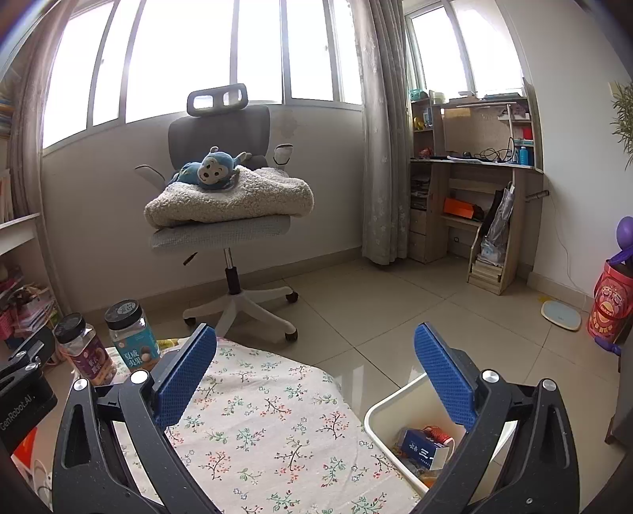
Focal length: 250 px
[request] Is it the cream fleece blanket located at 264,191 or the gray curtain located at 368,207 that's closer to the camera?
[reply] the cream fleece blanket
